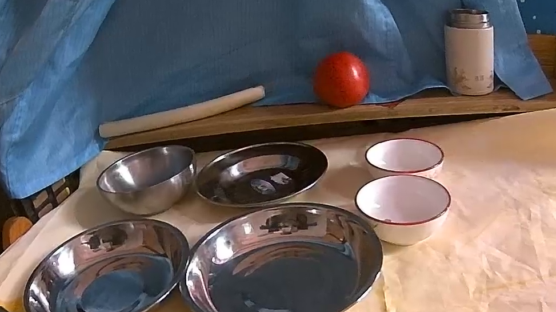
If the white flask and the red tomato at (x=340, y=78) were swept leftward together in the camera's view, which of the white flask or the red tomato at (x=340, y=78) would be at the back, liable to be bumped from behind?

The white flask

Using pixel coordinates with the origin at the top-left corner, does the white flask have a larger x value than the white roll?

Yes

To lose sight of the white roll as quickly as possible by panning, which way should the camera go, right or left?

Right

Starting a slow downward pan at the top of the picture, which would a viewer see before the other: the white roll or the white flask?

The white flask

